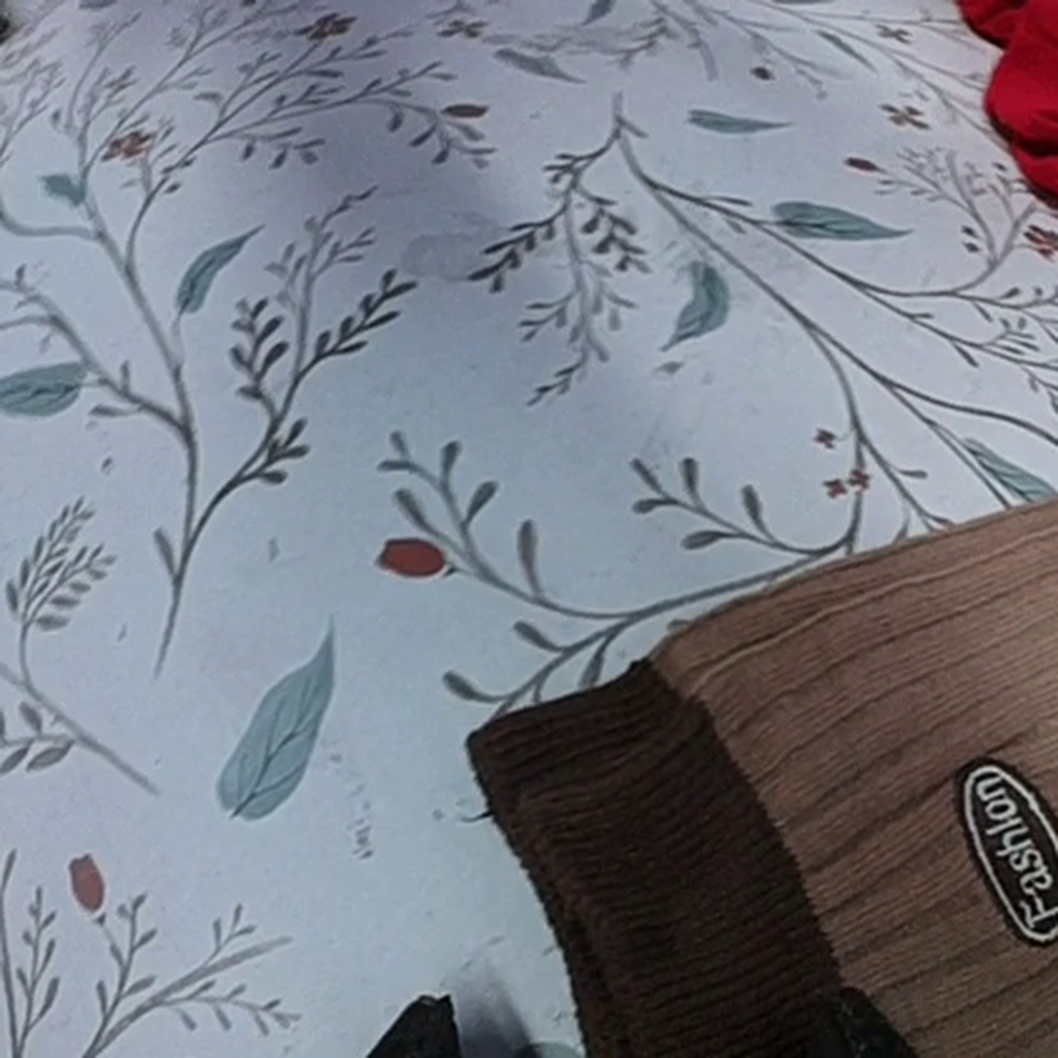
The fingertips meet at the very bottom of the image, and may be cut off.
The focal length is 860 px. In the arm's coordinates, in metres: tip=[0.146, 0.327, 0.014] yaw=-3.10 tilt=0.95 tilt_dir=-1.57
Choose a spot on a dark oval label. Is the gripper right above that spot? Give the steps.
Dark oval label: at (1016, 841)
Spot straight below the gripper: (635, 1034)
Offset right in the picture ≈ 0.052 m
Offset up in the picture ≈ 0.022 m
Picture right, in the arm's axes = (cos(yaw), sin(yaw)) = (cos(-3.10), sin(-3.10)) = (-0.999, -0.042)
Picture up, in the arm's axes = (-sin(yaw), cos(yaw)) = (0.042, -0.999)
Move = offset right × picture right + offset up × picture up = 0.052 × (-0.999, -0.042) + 0.022 × (0.042, -0.999) = (-0.051, -0.024) m
Target = tip + move = (0.146, 0.327) + (-0.051, -0.024) = (0.095, 0.303) m
Length of the move = √((-0.051)² + (-0.024)²) = 0.056 m
Lined up (within 0.02 m)? 0.056 ≥ 0.02, so no
